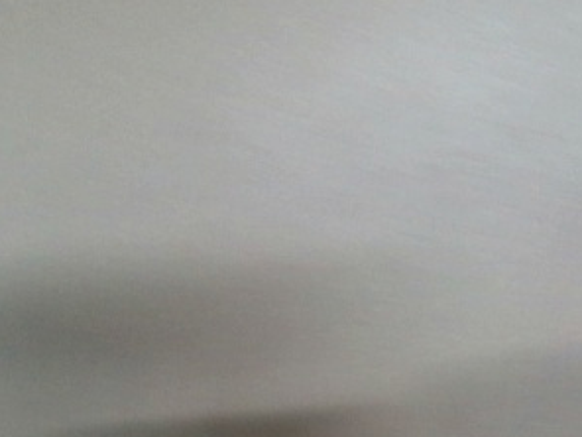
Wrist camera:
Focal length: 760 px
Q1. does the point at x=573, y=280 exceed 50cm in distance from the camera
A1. No

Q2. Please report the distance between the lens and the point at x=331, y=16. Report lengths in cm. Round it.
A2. Around 23cm

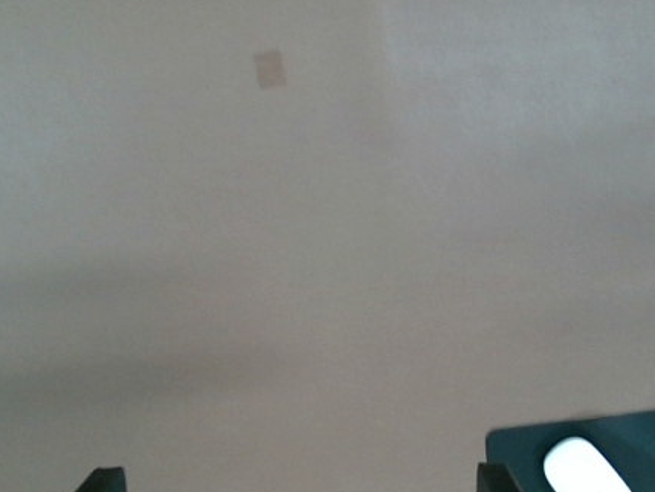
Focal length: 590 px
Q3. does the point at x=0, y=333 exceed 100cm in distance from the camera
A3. No

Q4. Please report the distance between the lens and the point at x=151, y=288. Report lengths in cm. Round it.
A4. Around 54cm

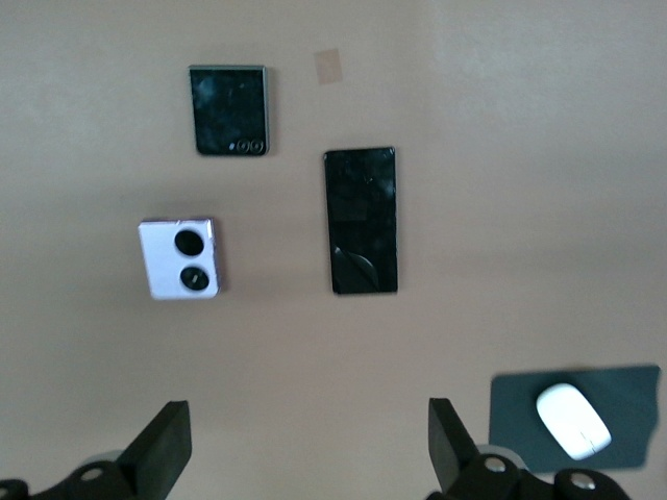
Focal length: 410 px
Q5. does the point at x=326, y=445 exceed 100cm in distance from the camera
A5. No

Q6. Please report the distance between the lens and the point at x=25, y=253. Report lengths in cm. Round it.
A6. Around 44cm

